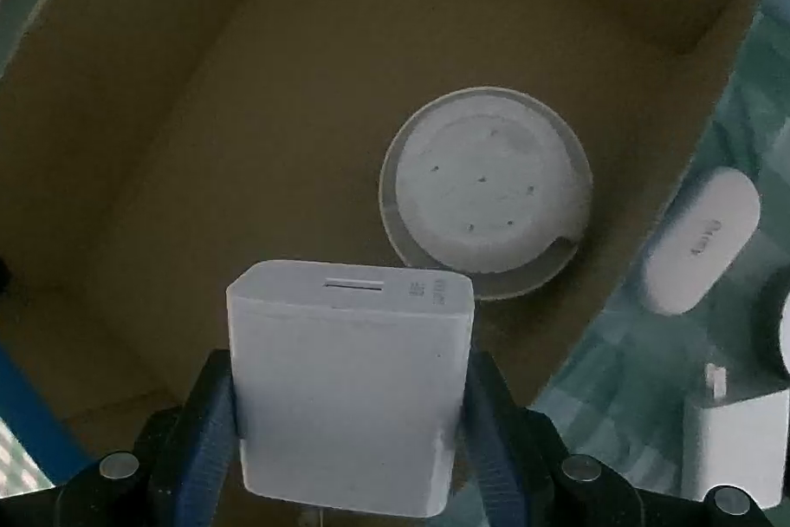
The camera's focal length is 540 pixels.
1. If this photo were rotated 90 degrees counterclockwise, would the white square charger be above or below the white plug adapter?
Below
2. With image x growing to the right, if the target is the white square charger and the gripper is at the white plug adapter, is the error (target x minus gripper x) positive or negative?
Negative
3. Would the white plug adapter need a longer hook than the white square charger to pull it in to the camera?
Yes
4. If the image were flipped top to bottom before planning, on which side, left or right, would the blue cardboard box at (163,157) appear?
Left
